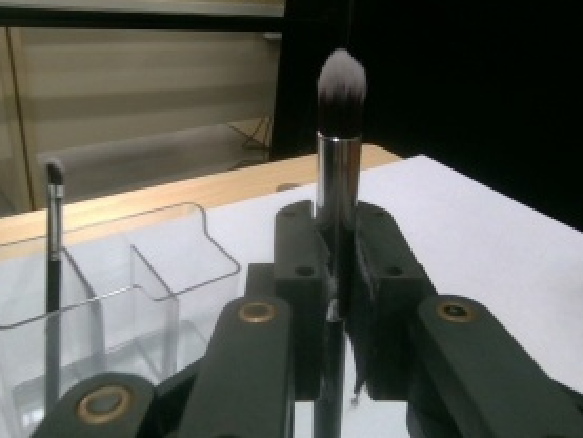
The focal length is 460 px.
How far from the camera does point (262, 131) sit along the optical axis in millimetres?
2218

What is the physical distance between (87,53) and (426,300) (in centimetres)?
156.2

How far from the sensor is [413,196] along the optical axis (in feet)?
1.929

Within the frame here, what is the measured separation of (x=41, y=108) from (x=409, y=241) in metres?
1.306

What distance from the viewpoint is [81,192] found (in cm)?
168.8

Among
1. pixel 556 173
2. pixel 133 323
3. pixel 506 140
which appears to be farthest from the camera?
pixel 506 140

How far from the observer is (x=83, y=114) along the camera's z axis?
1471mm

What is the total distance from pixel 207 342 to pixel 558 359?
0.950 feet

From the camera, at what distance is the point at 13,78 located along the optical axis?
1274mm

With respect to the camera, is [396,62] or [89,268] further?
[396,62]

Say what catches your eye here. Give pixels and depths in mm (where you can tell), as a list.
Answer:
- organizer (156, 283)
- thin dark brush (55, 220): 241 mm

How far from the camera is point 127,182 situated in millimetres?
1801

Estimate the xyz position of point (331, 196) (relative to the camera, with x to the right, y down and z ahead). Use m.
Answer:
(0.008, -0.004, 0.090)

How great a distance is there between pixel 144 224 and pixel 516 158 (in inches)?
43.38

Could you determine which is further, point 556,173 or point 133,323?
point 556,173

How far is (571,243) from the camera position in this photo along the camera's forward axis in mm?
548

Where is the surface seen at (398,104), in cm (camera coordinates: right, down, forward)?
(33.0, -35.4, 140.3)

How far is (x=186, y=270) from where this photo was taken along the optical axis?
0.990 ft
